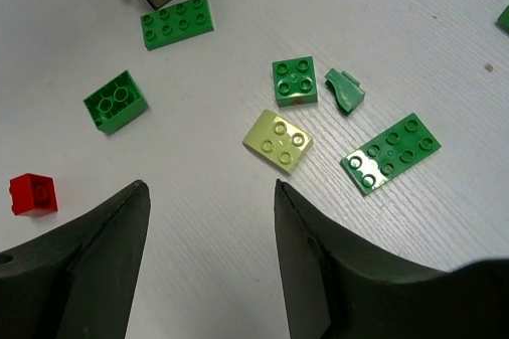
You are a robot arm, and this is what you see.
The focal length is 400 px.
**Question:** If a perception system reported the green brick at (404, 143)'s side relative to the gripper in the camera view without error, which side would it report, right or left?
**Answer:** Right

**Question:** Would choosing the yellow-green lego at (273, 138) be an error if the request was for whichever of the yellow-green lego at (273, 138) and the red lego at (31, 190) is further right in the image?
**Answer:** No

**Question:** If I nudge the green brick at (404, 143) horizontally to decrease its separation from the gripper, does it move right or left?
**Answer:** Left

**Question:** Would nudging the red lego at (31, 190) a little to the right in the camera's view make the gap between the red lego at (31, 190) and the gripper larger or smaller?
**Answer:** Smaller

